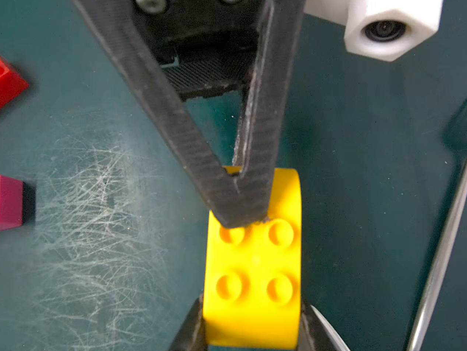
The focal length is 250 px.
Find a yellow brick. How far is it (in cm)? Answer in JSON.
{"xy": [252, 276], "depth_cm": 8.5}
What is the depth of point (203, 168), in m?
0.072
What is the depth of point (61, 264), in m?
0.170
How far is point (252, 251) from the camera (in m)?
0.087
